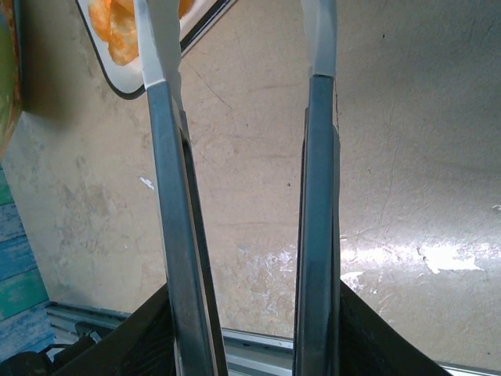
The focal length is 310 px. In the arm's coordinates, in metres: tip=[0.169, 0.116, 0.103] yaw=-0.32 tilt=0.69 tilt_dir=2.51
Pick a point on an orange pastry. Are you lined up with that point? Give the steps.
Orange pastry: pixel (117, 35)
Where the gripper would land if lowered straight down: (367, 203)
Gap right in the image ≈ -0.192 m
Gap up in the image ≈ 0.105 m
Image right, in the arm's axes = (cos(yaw), sin(yaw)) = (cos(-0.32), sin(-0.32)) = (0.949, -0.315)
Image up, in the arm's axes = (-sin(yaw), cos(yaw)) = (0.315, 0.949)
Move = gap right × image right + gap up × image up = -0.192 × (0.949, -0.315) + 0.105 × (0.315, 0.949) = (-0.149, 0.160) m
New position = tip + move = (0.169, 0.116) + (-0.149, 0.160) = (0.020, 0.276) m
Length of the move = √((-0.149)² + 0.160²) = 0.219 m
Lined up (within 0.02 m)? 0.219 ≥ 0.02, so no
